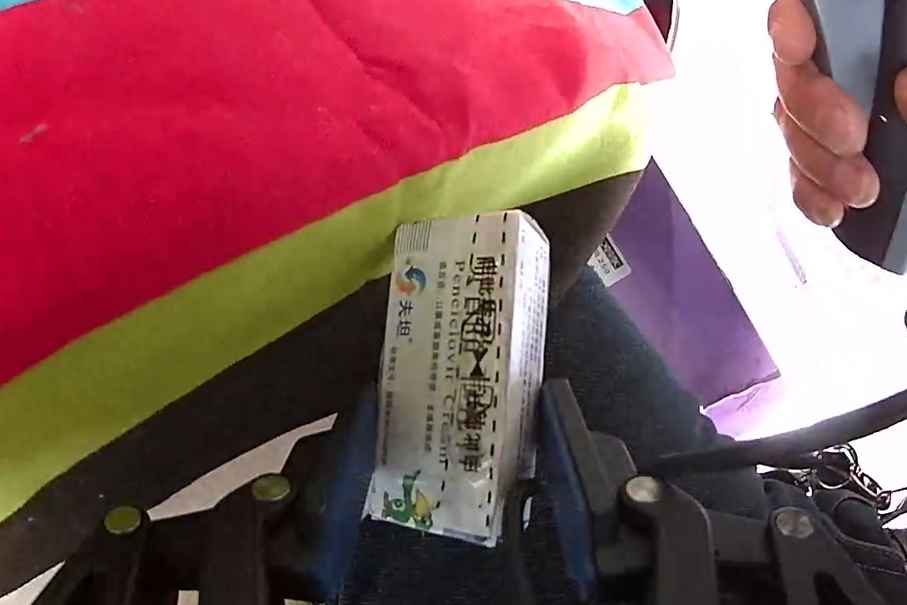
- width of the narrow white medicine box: 0.038 m
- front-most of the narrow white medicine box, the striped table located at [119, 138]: the striped table
